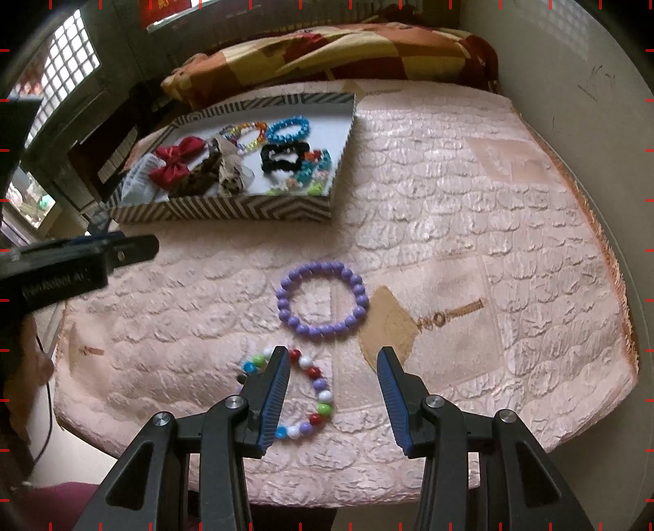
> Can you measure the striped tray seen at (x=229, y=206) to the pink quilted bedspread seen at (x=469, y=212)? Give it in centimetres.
23
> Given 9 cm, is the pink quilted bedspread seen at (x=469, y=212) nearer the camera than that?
No
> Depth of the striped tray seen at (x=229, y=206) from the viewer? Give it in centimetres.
21
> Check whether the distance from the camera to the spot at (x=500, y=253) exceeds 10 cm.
Yes
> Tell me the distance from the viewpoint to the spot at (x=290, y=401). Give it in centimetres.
16
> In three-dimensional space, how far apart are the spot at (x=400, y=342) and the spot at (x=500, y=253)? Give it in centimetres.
13
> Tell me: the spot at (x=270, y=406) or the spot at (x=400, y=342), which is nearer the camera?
spot at (x=270, y=406)
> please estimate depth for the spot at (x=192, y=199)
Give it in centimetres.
20
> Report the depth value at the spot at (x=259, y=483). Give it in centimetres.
13
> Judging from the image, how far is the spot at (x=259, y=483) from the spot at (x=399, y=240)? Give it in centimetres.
22
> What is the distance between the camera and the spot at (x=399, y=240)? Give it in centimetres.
21
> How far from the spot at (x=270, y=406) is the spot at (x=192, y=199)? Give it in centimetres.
21
